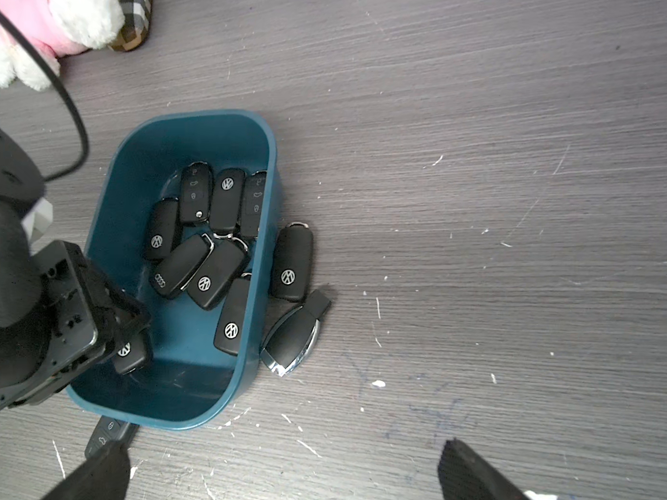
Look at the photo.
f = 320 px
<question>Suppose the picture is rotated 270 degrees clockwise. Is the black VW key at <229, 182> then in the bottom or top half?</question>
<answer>bottom</answer>
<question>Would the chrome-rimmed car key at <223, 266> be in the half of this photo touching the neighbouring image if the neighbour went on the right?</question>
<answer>no</answer>
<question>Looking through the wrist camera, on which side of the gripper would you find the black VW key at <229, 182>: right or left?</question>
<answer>left</answer>
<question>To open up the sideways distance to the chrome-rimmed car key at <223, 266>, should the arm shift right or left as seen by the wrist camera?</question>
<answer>right</answer>
